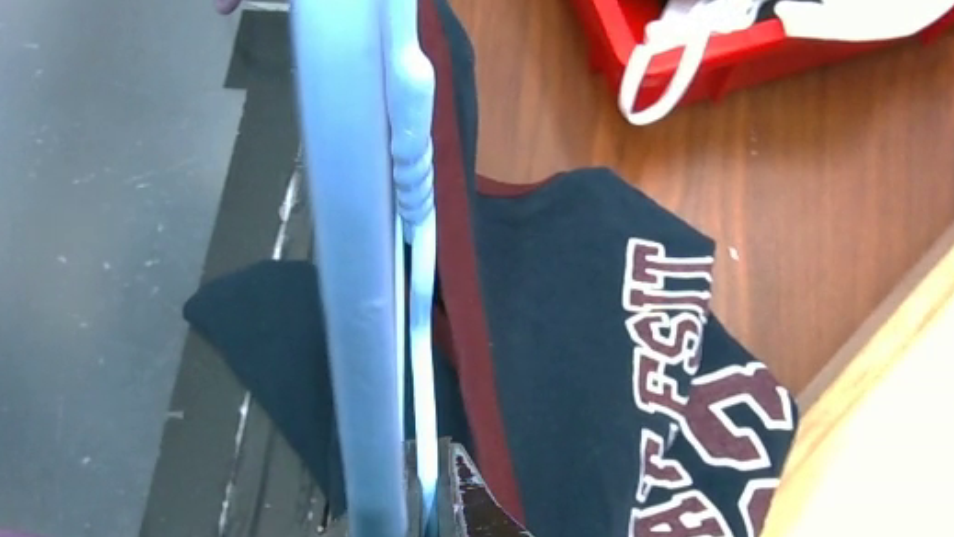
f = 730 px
**Question:** Which direction and how far sideways to align the fingertips with the cloth located at (629, 429)?
**Answer:** Probably 0.089 meters right.

**Question:** How much more must the gripper move forward for its fingers to be level with the cloth located at (629, 429)?
**Answer:** The cloth located at (629, 429) is 0.109 meters ahead.

